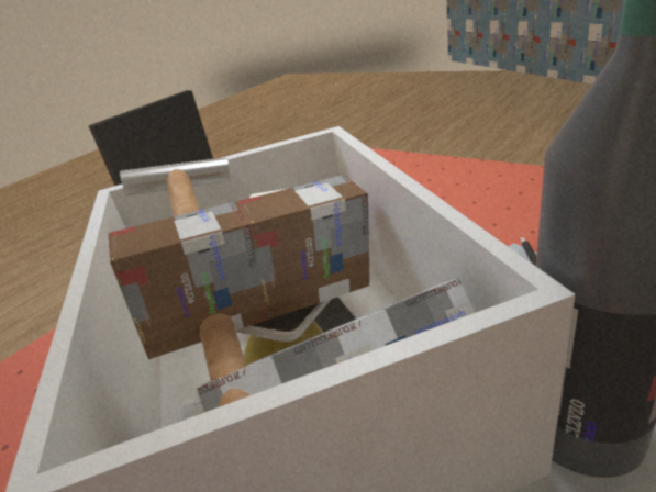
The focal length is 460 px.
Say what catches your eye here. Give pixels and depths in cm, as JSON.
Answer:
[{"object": "box", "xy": [242, 260], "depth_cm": 31.6}, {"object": "bottle", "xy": [618, 243], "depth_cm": 23.9}]

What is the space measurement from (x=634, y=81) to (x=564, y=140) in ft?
0.136

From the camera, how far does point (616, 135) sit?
0.224m

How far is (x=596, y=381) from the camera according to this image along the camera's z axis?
290 millimetres

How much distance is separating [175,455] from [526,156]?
2850mm

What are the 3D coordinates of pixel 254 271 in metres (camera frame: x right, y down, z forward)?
(-0.052, 0.018, 0.325)

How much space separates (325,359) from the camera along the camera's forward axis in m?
0.289

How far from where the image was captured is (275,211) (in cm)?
31.8

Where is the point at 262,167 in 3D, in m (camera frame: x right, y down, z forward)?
(-0.082, -0.097, 0.571)

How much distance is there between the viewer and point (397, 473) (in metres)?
0.282

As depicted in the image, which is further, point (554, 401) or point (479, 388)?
point (554, 401)

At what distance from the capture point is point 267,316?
13.76 inches

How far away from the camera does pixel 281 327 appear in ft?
1.121

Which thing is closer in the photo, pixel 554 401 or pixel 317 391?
pixel 317 391

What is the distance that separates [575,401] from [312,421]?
187mm

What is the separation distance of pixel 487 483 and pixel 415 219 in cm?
21.1

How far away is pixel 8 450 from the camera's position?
0.448 metres

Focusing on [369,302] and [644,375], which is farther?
[369,302]
